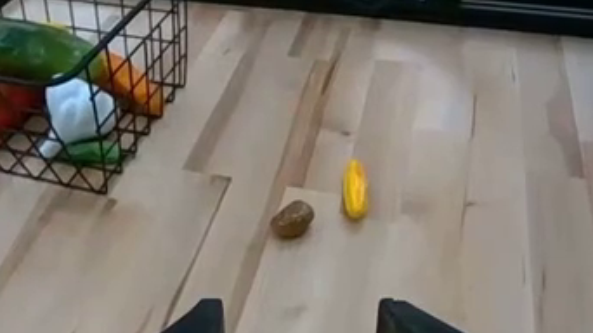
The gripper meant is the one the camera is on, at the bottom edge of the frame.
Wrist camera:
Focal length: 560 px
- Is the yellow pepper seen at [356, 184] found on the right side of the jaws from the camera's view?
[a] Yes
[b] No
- [a] Yes
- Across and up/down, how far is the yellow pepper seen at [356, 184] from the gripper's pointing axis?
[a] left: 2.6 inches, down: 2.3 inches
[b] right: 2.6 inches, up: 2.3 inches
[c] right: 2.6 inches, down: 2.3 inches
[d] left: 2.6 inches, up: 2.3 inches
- [c] right: 2.6 inches, down: 2.3 inches
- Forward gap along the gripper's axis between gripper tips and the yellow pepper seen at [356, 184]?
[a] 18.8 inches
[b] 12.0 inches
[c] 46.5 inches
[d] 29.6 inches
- [b] 12.0 inches
